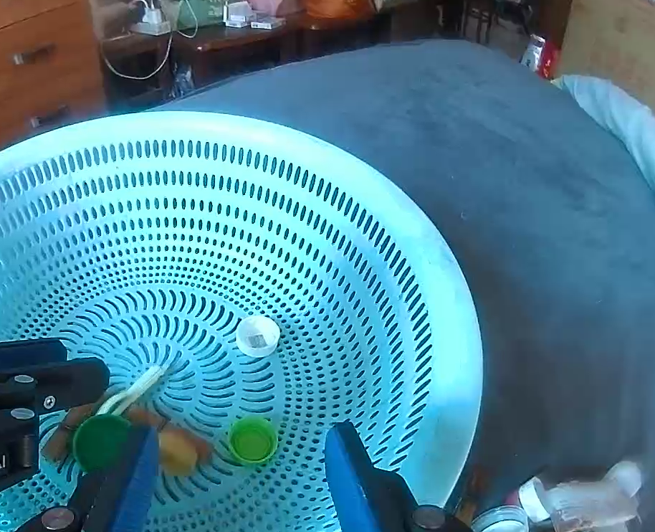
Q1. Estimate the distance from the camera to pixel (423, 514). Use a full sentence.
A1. The distance between the lens and pixel (423, 514) is 7.8 cm.

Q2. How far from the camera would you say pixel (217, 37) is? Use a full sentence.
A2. The camera depth at pixel (217, 37) is 114.3 cm.

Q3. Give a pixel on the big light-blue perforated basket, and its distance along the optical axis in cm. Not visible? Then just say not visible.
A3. (385, 236), 25.6 cm

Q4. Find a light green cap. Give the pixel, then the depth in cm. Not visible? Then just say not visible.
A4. (253, 440), 24.1 cm

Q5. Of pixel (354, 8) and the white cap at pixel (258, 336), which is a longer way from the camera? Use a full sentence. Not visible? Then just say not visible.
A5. Between pixel (354, 8) and the white cap at pixel (258, 336), the more distant from the lens is pixel (354, 8).

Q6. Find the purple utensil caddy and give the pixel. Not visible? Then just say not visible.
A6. not visible

